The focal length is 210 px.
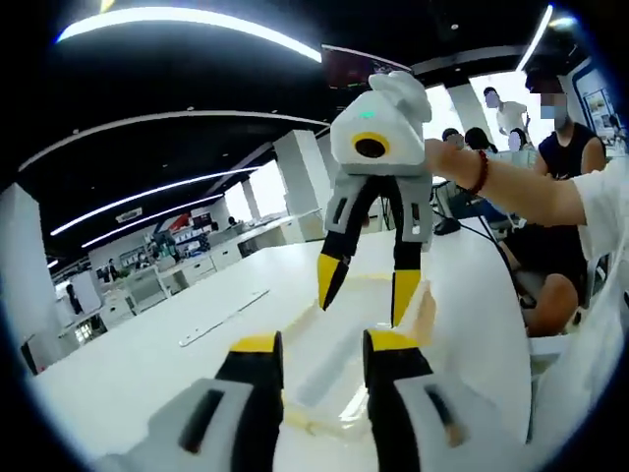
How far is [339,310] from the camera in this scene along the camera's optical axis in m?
0.37

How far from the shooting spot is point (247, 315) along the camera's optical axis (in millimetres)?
452

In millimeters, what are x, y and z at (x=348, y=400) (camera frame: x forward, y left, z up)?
(169, -31, -177)

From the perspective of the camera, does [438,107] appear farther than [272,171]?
No

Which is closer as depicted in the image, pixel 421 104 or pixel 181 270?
pixel 421 104

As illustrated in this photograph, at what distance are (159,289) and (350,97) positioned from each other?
236.6cm

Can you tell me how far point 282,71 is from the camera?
224.8 cm

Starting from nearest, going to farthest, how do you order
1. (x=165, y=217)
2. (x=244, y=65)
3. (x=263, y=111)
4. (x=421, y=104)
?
(x=421, y=104)
(x=244, y=65)
(x=263, y=111)
(x=165, y=217)

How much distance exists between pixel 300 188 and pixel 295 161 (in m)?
0.62

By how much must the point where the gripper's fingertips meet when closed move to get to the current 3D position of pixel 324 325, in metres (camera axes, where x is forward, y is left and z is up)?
(0.206, -0.011, -0.104)

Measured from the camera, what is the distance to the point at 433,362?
0.578ft

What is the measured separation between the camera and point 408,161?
14.2 cm

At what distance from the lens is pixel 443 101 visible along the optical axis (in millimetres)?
3188

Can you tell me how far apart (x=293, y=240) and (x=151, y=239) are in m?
4.50

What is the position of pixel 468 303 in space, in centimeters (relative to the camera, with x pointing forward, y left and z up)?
(23.9, -22.2, -10.1)

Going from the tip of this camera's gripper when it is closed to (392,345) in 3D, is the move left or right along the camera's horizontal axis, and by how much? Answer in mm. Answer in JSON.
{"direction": "right", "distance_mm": 36}

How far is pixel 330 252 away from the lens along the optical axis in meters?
0.18

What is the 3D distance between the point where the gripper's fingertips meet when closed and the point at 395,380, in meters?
0.07

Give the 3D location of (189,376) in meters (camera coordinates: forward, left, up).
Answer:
(0.248, 0.231, -0.249)

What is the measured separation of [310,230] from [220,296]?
4.08m

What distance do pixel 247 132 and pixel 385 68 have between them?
3721 millimetres

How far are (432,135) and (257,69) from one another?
12.055 ft

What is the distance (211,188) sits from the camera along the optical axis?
226.51 inches

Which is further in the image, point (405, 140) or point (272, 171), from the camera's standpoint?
point (272, 171)

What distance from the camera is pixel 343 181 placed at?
192mm

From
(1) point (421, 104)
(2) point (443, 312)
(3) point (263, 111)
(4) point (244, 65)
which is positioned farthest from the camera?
(3) point (263, 111)

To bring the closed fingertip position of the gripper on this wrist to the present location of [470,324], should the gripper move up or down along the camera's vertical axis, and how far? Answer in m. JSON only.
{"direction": "down", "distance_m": 0.067}
